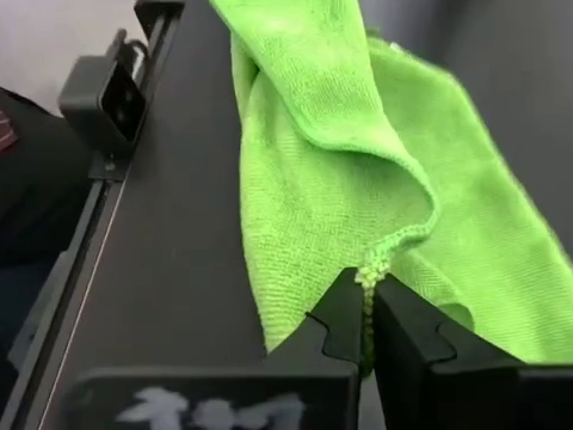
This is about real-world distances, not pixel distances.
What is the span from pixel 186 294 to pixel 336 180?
13.1cm

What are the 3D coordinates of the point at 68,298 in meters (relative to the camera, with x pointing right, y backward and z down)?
(-0.125, -0.235, 0.048)

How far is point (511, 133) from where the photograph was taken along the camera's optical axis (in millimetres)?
277

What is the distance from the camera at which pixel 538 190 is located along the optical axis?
0.829 ft

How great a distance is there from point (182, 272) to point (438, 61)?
264 mm

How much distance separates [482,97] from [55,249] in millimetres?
667

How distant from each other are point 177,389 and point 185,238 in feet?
0.718

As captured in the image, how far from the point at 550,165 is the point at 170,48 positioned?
1.027ft

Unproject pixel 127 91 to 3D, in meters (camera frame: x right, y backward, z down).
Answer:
(-0.105, -0.267, -0.082)

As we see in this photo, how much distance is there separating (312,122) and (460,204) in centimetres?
13.8

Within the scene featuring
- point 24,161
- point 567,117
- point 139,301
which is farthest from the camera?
point 24,161

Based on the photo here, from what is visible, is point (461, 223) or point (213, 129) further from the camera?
point (213, 129)

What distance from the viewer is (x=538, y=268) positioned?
0.216m

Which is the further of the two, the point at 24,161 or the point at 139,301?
the point at 24,161

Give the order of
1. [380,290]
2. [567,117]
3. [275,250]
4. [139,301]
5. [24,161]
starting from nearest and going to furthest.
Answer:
1. [380,290]
2. [275,250]
3. [139,301]
4. [567,117]
5. [24,161]

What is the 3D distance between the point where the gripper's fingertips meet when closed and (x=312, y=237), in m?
0.027

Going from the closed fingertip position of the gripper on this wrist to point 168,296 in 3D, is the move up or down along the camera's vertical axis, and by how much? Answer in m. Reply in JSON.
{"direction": "down", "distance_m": 0.028}

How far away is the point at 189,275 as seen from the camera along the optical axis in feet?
0.776

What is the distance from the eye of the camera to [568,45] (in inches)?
12.57

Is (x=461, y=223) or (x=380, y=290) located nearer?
(x=380, y=290)

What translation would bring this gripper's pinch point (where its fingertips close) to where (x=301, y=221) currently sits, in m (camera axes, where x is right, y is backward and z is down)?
(-0.016, -0.025, -0.017)

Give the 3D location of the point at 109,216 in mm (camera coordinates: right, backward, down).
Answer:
(-112, -258, 1)

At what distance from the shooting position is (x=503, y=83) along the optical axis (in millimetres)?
301

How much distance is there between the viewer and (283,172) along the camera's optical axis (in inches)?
5.71

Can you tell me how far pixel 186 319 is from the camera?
224 millimetres

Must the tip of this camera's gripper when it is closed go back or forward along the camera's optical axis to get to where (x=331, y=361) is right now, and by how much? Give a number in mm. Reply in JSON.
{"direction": "back", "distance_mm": 51}

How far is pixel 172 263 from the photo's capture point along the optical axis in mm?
240
